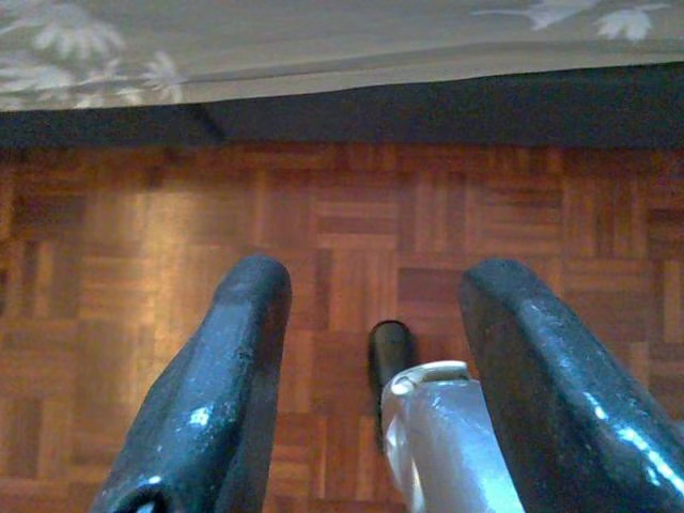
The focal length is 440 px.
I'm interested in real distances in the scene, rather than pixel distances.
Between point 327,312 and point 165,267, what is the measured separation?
27.5 centimetres

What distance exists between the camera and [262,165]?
27.34 inches

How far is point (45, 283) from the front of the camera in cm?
70.1

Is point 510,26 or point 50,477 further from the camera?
point 50,477

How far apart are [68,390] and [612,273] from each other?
35.19 inches

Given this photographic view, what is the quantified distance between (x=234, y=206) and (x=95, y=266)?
0.25 metres

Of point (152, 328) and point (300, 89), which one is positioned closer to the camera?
point (300, 89)

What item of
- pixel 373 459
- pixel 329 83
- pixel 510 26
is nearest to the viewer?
pixel 510 26

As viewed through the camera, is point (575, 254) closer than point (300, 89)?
No

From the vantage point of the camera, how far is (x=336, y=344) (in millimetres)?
681

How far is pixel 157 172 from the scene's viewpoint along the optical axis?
69.9cm

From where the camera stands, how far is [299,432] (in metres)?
0.68

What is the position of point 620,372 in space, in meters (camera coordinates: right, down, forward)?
(0.039, 0.017, 0.062)

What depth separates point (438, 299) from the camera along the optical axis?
67.9cm

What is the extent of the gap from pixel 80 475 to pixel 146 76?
63.5 centimetres

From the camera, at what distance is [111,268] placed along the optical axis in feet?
2.29

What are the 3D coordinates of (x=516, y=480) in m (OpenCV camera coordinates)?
(0.030, 0.041, 0.078)

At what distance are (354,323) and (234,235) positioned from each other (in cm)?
24.0

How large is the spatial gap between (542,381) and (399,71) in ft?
1.34

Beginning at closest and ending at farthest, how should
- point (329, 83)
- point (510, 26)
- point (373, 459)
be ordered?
point (510, 26) < point (329, 83) < point (373, 459)

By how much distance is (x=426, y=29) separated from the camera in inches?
14.49

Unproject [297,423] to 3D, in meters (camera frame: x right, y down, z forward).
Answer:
(-0.085, 0.266, 0.677)

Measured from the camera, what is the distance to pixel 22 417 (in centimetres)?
69.1
